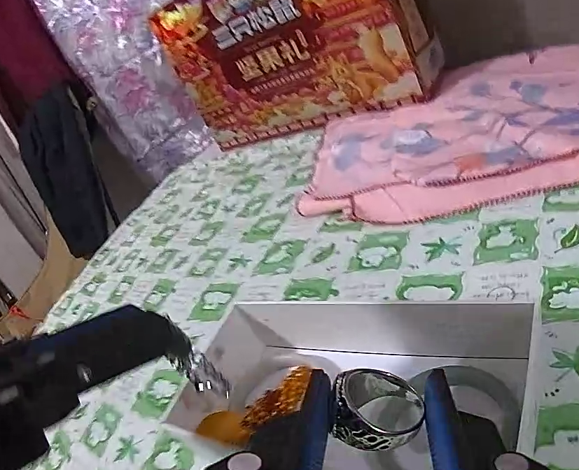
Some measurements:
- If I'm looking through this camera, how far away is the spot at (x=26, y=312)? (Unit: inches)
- 49.3 in or so.
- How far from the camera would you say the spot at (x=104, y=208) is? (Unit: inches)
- Close to 40.1 in.
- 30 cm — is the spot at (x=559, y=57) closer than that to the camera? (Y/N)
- N
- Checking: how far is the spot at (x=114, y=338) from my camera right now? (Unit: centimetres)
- 13.8 cm.
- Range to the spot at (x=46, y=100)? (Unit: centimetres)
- Close to 100.4 cm.
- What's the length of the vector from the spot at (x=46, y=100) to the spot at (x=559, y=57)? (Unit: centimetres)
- I get 116.6 cm.
